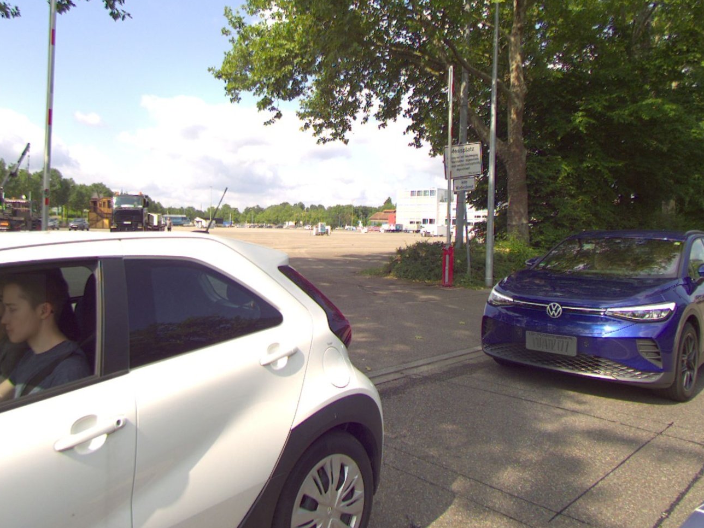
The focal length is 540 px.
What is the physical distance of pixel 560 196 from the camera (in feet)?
60.4

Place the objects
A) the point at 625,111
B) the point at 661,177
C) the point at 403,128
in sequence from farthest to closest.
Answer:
the point at 661,177 → the point at 403,128 → the point at 625,111

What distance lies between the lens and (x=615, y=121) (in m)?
20.1

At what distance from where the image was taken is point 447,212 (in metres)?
13.4

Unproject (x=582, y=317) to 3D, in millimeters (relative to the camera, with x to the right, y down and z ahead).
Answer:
(2120, 470, 5454)

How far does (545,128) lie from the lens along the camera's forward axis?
22302mm

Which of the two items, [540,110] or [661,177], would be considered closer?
[540,110]

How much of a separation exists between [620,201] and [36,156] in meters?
25.5

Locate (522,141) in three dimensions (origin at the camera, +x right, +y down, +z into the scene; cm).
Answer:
(568, -403, 1926)

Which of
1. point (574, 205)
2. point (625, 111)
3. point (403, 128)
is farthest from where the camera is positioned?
point (403, 128)

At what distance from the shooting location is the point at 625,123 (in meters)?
19.8

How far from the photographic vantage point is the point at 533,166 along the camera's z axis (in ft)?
59.3

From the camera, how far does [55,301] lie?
9.23ft

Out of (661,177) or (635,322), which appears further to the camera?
(661,177)

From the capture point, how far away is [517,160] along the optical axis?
58.2ft

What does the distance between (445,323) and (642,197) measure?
2179 cm

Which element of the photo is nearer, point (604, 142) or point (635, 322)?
point (635, 322)

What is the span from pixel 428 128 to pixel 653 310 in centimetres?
2243

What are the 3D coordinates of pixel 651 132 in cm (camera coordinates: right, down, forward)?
(1012, -436, 2002)

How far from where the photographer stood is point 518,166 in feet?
58.2

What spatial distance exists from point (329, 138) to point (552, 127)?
25.9 feet

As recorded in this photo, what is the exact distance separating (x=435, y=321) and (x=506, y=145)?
34.3 ft

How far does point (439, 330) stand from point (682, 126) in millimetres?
15328
